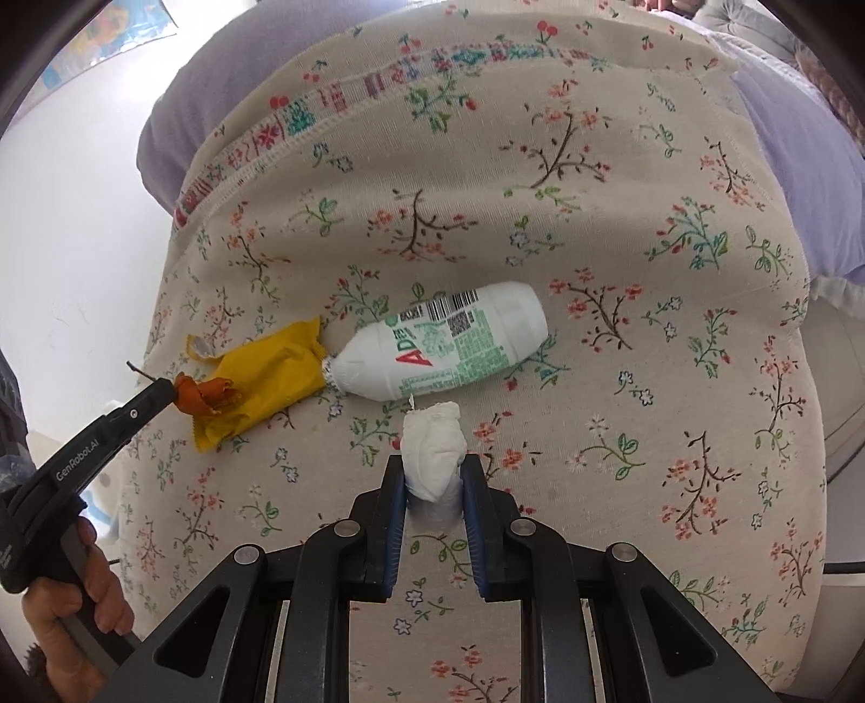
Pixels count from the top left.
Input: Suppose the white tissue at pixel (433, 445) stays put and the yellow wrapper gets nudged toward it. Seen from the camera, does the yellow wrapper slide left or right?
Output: Right.
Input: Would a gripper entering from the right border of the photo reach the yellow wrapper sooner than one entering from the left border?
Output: No.
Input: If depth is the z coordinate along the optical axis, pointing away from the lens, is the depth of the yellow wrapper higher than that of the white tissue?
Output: Yes.
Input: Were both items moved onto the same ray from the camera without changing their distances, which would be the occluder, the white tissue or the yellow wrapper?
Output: The white tissue.
